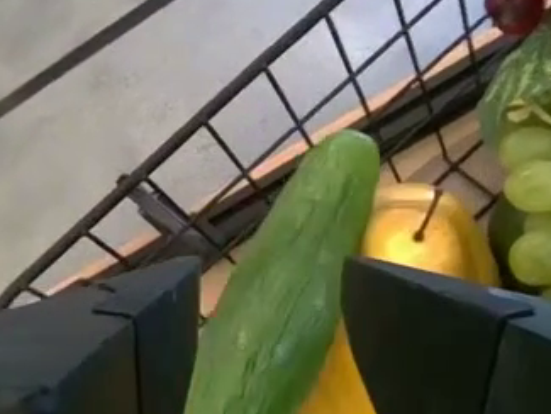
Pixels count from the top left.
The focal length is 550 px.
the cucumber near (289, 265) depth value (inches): 7.3
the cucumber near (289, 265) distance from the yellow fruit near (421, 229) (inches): 2.0
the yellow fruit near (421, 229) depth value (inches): 8.0
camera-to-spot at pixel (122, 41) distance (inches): 65.6
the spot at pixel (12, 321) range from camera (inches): 2.3
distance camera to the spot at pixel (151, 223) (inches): 12.1
